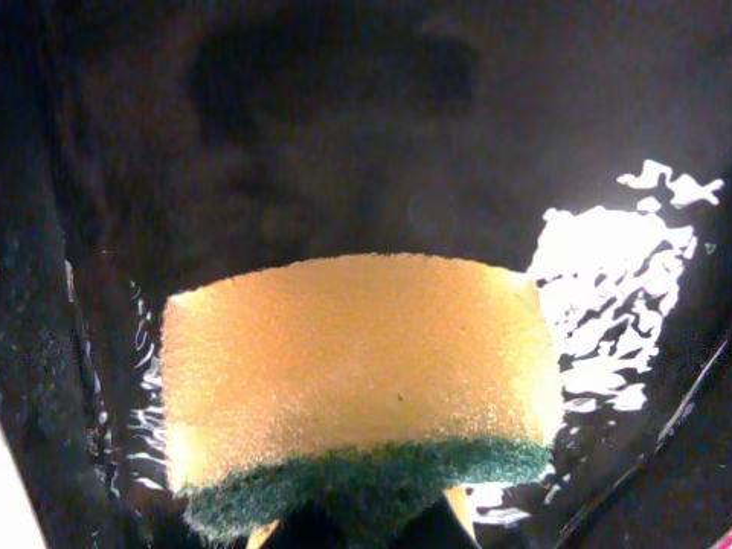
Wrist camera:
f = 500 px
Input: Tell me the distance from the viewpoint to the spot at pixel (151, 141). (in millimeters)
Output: Its depth is about 109 mm.
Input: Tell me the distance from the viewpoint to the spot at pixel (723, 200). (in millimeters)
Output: Its depth is about 118 mm.
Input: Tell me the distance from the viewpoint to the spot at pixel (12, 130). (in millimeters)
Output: Its depth is about 96 mm.
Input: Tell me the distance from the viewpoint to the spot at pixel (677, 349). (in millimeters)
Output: Its depth is about 146 mm.
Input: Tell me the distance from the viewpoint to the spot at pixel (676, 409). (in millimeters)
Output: Its depth is about 156 mm.
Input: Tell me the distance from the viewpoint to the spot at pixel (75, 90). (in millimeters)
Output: Its depth is about 102 mm.
